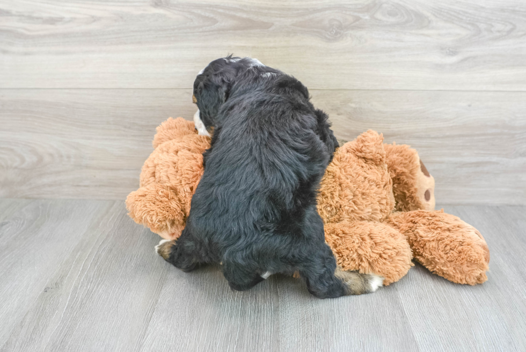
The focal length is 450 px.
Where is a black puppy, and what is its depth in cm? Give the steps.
Position in the image: (261, 182)
Edge pixels: (239, 58), (276, 271)
Size in pixels = √((276 - 239)² + (271 - 58)²) = 216 px
Real size ≈ 27.2 cm
Depth = focal length × real size / size in pixels = 450 × 27.2 / 216 = 56.7 cm
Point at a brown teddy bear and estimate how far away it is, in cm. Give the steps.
Position in the image: (349, 206)
Edge pixels: (142, 169), (483, 238)
Size in pixels = √((483 - 142)² + (238 - 169)²) = 348 px
Real size ≈ 51.2 cm
Depth = focal length × real size / size in pixels = 450 × 51.2 / 348 = 66.2 cm
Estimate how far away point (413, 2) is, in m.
0.719
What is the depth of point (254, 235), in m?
0.550
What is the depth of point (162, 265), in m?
0.716
